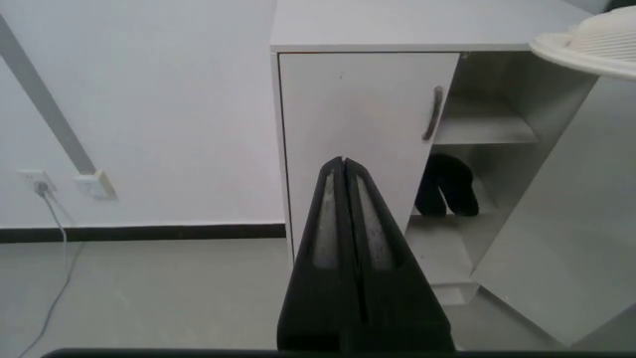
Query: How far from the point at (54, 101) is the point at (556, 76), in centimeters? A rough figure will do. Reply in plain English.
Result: That's roughly 100 centimetres.
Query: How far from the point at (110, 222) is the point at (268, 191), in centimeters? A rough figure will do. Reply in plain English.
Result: That's roughly 51 centimetres.
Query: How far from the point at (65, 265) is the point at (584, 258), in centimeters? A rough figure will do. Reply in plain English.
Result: That's roughly 133 centimetres.
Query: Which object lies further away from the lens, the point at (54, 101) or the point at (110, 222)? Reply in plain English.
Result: The point at (110, 222).
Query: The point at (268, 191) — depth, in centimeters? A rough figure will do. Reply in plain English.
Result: I'd say 93 centimetres.
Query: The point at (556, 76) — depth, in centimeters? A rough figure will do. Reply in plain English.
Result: Approximately 55 centimetres.
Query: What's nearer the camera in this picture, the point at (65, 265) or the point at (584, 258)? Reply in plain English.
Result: The point at (584, 258) is nearer the lens.
